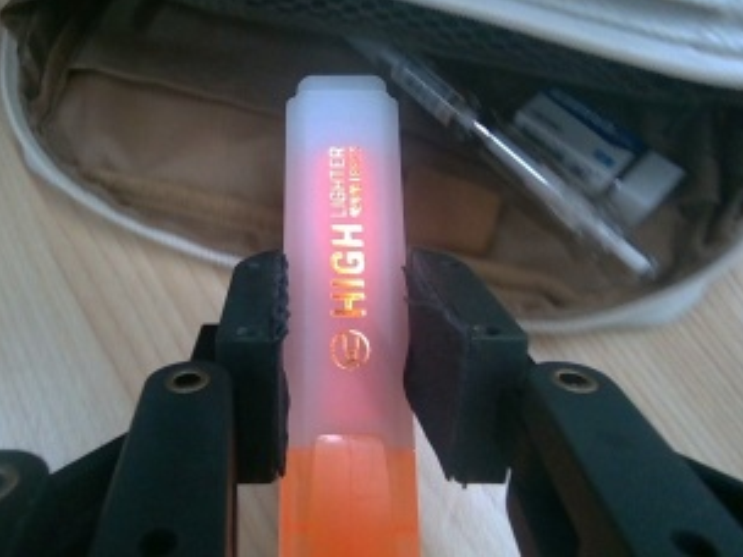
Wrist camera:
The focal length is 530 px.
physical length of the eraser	1.9 cm
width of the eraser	1.1 cm
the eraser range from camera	13.7 cm
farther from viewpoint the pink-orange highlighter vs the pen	the pen
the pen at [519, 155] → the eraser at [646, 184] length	3.3 cm
